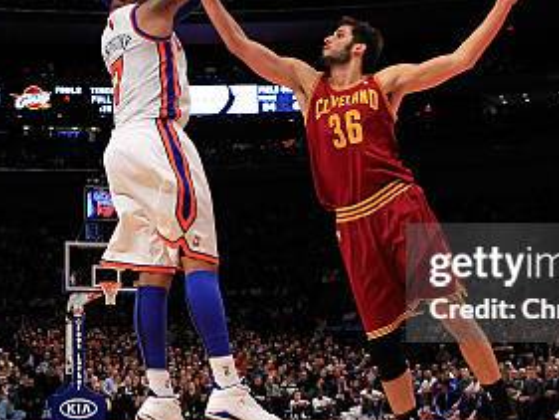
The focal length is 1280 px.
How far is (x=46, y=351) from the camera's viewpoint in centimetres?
3033

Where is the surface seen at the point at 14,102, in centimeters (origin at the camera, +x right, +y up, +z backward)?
(-788, 320, -3822)

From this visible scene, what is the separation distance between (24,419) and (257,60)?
21511 mm

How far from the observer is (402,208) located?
290 inches

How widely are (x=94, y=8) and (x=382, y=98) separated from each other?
30141 mm

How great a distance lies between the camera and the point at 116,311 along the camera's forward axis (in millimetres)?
35837

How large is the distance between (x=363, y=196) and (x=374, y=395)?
21.5 meters

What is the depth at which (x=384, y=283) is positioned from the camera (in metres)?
7.45

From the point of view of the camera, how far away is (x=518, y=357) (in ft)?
95.3

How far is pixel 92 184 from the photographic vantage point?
25.7 m

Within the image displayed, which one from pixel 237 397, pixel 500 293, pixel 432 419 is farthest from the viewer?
pixel 500 293

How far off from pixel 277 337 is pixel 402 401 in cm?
2560

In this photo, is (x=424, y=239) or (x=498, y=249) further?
(x=498, y=249)

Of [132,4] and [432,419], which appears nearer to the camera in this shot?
[132,4]

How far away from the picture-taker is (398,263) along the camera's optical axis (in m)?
7.42

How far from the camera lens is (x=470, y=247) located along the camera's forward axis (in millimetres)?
33994

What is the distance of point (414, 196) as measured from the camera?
24.6 feet

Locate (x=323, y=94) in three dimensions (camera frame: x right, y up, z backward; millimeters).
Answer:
(263, 692, -7668)

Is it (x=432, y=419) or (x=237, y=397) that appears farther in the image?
(x=432, y=419)

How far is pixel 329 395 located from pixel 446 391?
2967mm

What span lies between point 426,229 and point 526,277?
2754 centimetres

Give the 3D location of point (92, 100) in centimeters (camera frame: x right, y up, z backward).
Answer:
(-568, 333, -3893)

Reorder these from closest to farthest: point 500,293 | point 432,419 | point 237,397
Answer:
1. point 237,397
2. point 432,419
3. point 500,293
